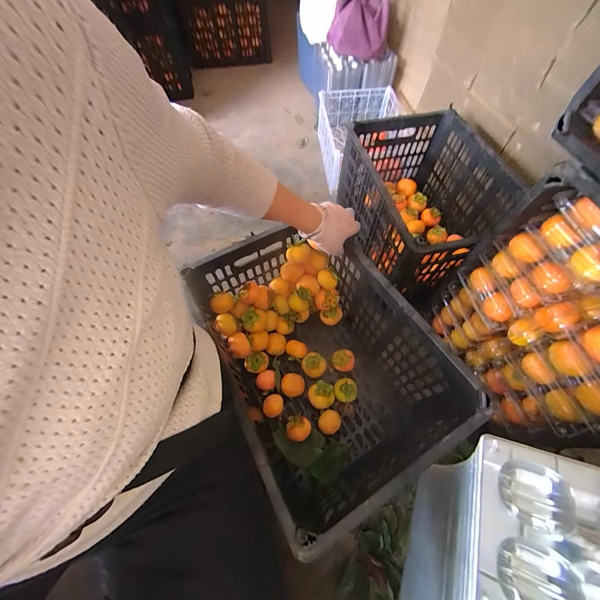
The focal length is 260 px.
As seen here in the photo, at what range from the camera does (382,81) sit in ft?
3.815

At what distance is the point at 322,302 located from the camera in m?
0.673

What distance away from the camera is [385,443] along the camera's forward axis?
0.587 m

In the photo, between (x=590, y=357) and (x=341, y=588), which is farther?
(x=341, y=588)

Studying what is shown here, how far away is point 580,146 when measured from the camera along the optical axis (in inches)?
14.08

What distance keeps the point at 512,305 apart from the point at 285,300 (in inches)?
18.74

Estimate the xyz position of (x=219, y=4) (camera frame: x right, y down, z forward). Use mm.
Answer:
(-464, -1706, 1494)

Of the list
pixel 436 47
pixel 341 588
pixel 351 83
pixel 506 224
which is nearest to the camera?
pixel 506 224

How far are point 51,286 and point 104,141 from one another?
79mm

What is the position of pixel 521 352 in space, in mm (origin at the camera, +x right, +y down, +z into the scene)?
(408, 96, 477)

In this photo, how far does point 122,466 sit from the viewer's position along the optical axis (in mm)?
192

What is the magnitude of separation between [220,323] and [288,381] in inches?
8.75

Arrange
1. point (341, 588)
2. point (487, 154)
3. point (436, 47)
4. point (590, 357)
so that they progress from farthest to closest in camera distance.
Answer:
point (436, 47), point (487, 154), point (341, 588), point (590, 357)

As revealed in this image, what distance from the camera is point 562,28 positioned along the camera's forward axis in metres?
0.561

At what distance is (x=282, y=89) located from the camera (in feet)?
4.968

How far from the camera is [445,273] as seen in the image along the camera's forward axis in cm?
68.2

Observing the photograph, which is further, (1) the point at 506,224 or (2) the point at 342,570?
(2) the point at 342,570

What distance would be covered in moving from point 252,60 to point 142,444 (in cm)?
228.2

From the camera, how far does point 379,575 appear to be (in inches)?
20.22

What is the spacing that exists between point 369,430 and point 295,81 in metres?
1.804

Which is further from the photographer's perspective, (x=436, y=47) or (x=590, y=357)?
(x=436, y=47)

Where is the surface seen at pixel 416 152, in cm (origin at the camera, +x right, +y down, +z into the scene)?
(40.7, -51.3, 90.0)

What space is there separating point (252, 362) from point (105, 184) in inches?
21.87
